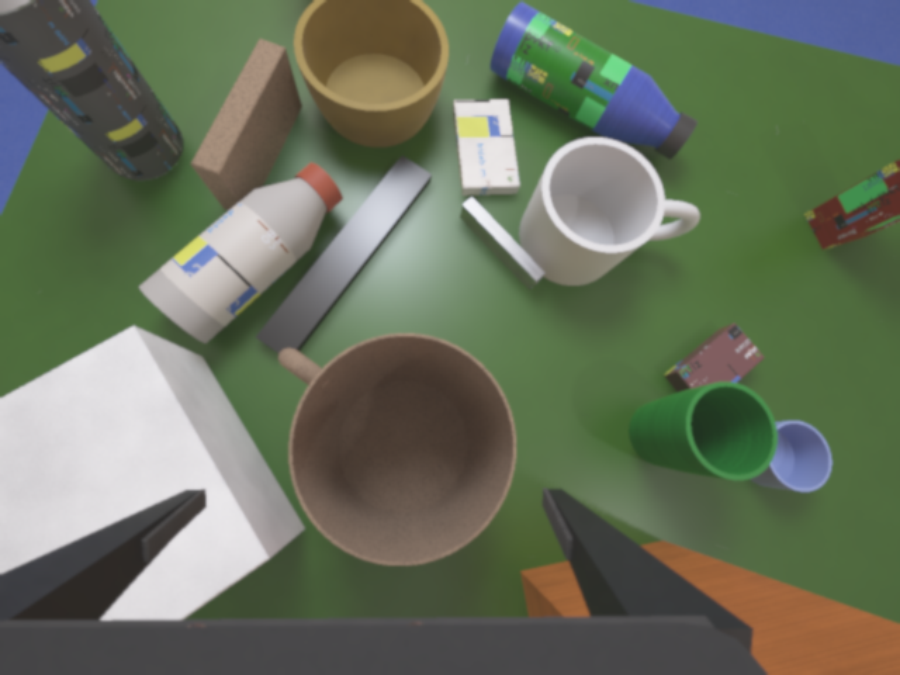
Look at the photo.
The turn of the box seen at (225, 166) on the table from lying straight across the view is 72 degrees.
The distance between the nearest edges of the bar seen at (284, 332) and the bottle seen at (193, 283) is 0.9 centimetres.
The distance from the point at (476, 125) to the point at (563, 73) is 6.9 centimetres.
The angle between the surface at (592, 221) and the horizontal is 0 degrees.
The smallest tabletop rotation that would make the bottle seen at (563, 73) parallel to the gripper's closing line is 31 degrees.
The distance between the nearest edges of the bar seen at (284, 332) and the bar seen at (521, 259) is 3.3 centimetres.
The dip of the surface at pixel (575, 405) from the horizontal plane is 0 degrees.
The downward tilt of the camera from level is 76 degrees.
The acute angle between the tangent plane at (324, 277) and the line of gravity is 90 degrees.
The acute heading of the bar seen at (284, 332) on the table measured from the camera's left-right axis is 57 degrees.
